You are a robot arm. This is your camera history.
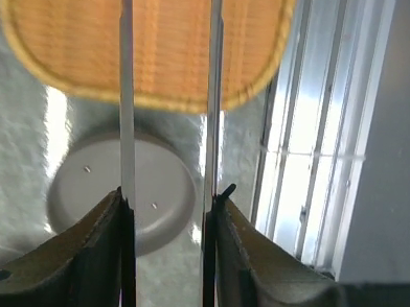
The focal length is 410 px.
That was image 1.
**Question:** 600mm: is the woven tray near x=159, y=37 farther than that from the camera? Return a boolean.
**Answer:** false

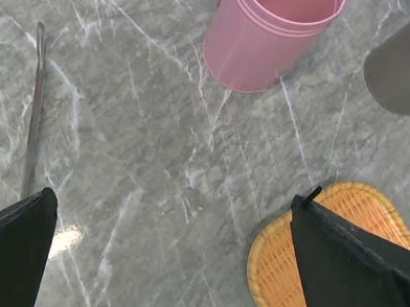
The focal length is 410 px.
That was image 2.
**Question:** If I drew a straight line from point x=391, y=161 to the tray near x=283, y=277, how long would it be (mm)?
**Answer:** about 212mm

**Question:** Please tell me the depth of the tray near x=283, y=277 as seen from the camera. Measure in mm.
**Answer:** about 447mm

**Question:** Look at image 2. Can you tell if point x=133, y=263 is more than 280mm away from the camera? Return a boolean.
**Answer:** true

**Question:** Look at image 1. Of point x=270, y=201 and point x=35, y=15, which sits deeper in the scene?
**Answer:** point x=270, y=201

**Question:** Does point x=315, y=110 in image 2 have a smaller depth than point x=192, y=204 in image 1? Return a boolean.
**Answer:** false

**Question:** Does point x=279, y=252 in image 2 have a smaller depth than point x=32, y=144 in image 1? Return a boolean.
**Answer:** false

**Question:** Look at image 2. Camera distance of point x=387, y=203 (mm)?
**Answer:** about 482mm

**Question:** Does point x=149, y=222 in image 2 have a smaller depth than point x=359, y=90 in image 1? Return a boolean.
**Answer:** false

